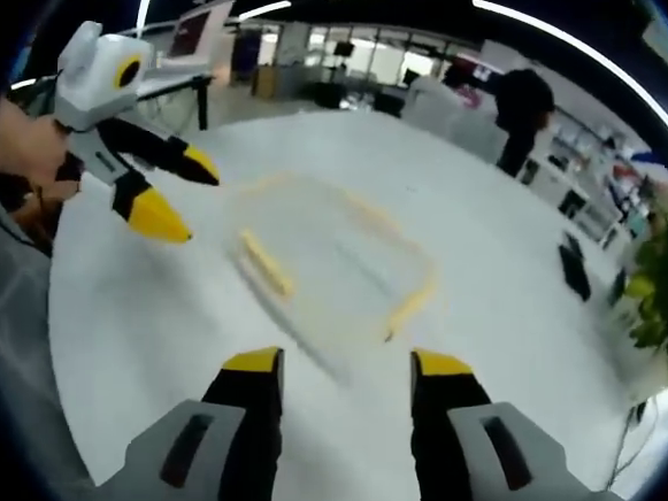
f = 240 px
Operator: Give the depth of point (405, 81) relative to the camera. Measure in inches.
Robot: 151.8 inches.
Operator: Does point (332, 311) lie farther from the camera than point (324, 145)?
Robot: No.
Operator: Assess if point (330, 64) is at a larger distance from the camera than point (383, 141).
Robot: Yes.
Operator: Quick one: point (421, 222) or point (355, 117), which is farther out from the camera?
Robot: Point (355, 117).
